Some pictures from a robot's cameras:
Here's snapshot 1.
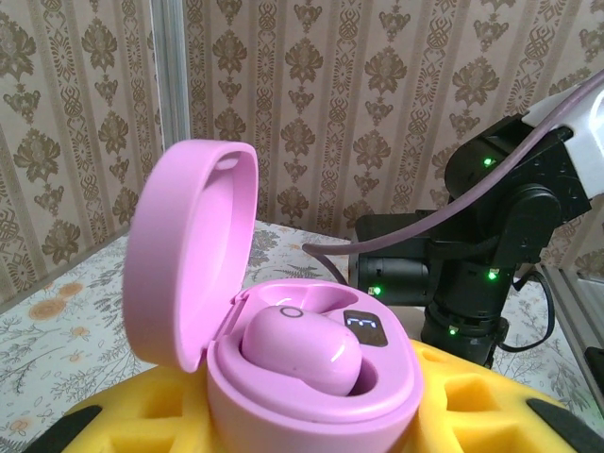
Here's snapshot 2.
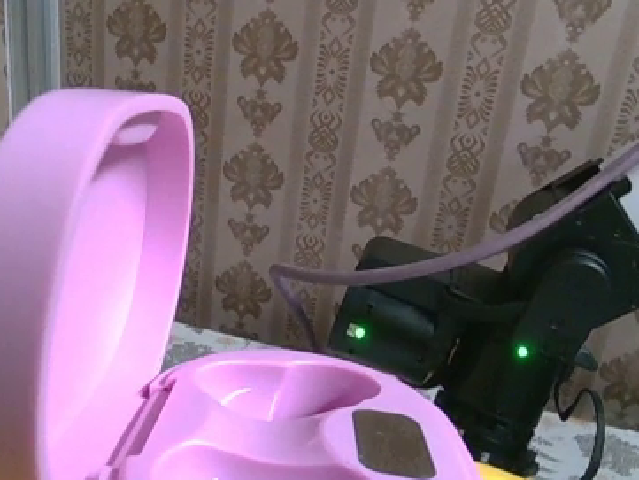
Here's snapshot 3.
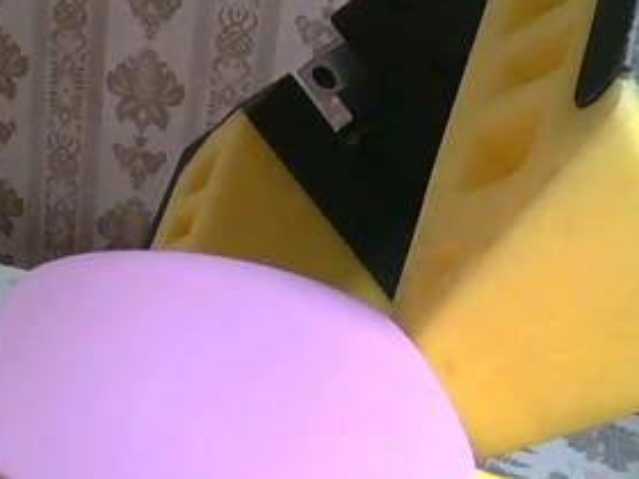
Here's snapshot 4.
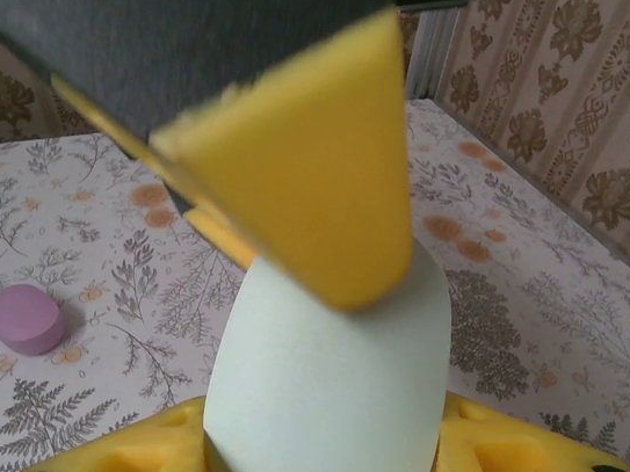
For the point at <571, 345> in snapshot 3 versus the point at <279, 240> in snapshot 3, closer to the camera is the point at <571, 345> in snapshot 3.
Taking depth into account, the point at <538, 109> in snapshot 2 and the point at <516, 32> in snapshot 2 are 7.2 cm apart.
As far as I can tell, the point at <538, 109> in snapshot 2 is 64.8 cm from the camera.
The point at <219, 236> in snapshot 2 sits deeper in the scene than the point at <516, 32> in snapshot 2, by 13.9 cm.
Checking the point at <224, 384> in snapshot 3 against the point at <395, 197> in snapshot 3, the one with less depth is the point at <224, 384> in snapshot 3.
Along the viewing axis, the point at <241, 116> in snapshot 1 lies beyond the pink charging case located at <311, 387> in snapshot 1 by 64.8 cm.
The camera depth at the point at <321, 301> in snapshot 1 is 9.8 cm.
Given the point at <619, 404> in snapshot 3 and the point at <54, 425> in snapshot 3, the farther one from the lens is the point at <619, 404> in snapshot 3.
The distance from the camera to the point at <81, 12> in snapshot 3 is 70.4 cm.
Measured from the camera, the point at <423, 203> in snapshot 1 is 67.8 cm away.
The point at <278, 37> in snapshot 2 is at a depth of 68.1 cm.
